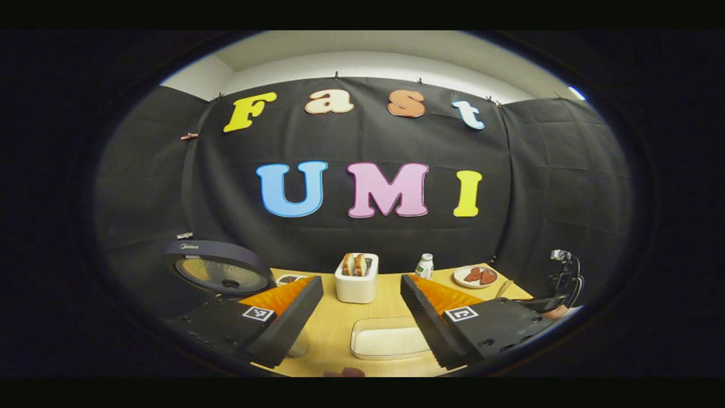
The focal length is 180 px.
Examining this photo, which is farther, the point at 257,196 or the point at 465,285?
the point at 257,196

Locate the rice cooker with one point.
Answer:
(222, 273)

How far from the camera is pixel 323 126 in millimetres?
720

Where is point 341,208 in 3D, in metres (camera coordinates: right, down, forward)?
(-0.097, 0.013, 0.786)

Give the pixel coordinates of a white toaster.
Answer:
(356, 281)

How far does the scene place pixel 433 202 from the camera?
2.609ft

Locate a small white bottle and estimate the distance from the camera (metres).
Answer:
(424,266), 0.590 metres

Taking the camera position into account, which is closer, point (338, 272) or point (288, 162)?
point (338, 272)

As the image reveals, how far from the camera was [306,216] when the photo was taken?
2.558 feet

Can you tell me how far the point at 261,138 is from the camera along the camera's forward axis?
2.302ft

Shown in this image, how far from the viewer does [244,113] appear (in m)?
0.665

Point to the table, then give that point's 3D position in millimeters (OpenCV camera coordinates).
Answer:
(331,326), at (-97, 413, 429)

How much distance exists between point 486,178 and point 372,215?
63.5cm

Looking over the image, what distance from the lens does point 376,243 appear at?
0.826m

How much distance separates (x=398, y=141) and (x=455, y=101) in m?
0.474

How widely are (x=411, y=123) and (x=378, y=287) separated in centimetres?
83.5

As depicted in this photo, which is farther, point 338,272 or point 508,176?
point 508,176

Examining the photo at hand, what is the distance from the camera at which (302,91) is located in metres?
0.678

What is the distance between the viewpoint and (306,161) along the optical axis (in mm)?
740

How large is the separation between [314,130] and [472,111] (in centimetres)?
85.6

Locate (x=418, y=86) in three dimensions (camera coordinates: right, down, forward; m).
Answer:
(0.287, -0.701, 0.708)
